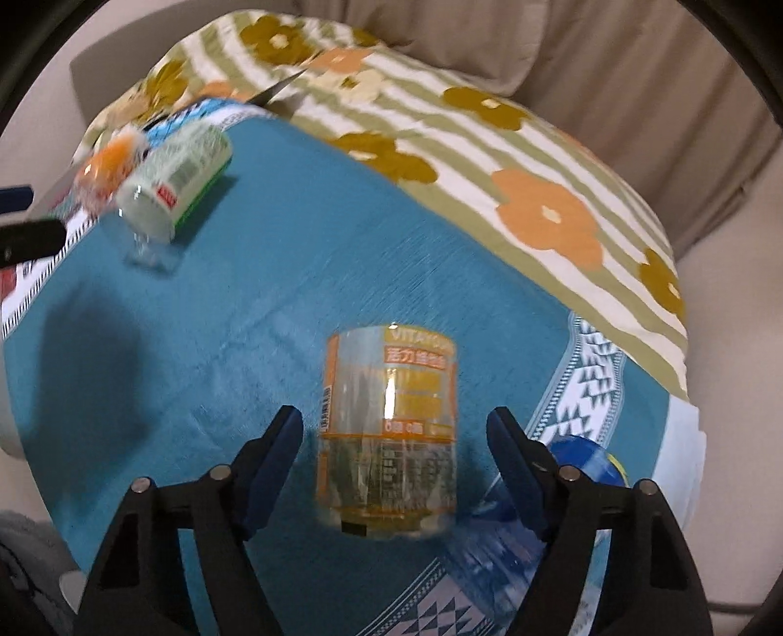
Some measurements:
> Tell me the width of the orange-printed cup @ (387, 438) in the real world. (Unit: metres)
about 0.053 meters
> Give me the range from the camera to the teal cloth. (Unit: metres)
about 0.139 meters
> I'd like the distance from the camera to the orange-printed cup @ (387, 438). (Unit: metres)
about 0.098 meters
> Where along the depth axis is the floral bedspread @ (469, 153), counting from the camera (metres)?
about 0.572 meters
